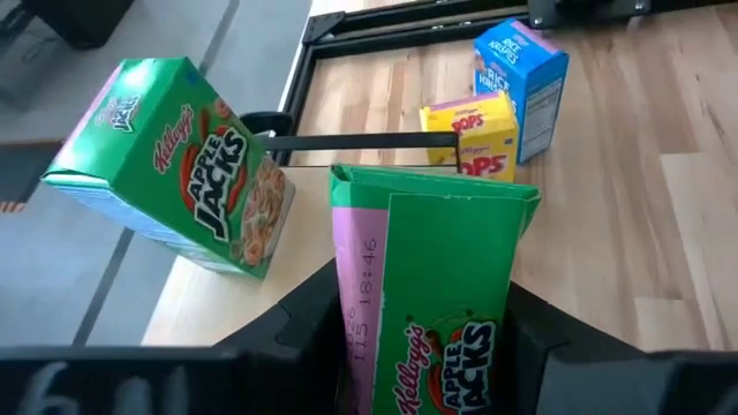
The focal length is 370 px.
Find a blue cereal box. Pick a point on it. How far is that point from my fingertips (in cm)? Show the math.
Where the fingertips would meet: pixel (406, 275), depth ≈ 11.0 cm
Blue cereal box: pixel (521, 65), depth ≈ 30.1 cm
Ahead = object depth - fingertip depth = 30.1 - 11.0 = 19.1 cm
Right of the fingertips ≈ 11.2 cm
Down from the fingertips ≈ -13.7 cm
Straight-line distance = √(ahead² + right² + down²) = √(19.1² + 11.2² + (-13.7)²) = 26.0 cm
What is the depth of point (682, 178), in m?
0.346
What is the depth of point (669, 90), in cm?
39.1
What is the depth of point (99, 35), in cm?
259.8
